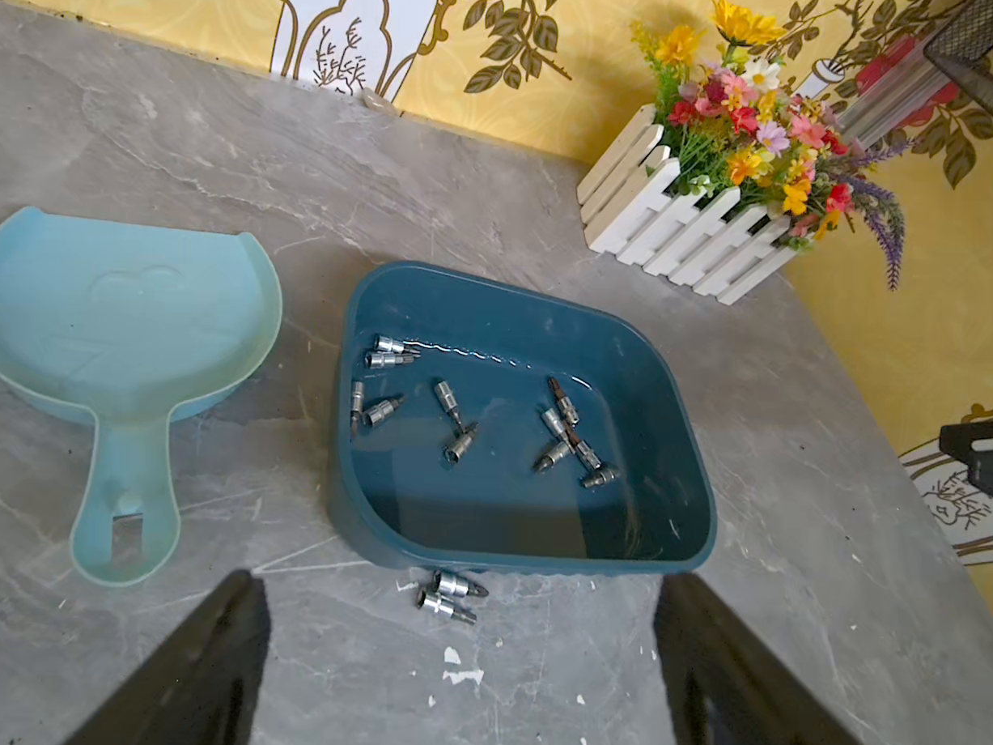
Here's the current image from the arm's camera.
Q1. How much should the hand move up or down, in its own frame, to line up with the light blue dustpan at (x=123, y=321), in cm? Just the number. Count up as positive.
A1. -6.1

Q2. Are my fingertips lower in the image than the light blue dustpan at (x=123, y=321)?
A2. yes

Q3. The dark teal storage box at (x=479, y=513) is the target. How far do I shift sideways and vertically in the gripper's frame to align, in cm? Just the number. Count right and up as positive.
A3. [1.6, -17.8]

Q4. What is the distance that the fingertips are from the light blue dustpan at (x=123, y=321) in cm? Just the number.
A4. 28.1

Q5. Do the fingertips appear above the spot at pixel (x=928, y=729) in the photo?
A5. yes

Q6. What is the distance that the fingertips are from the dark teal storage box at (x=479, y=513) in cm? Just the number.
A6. 25.5

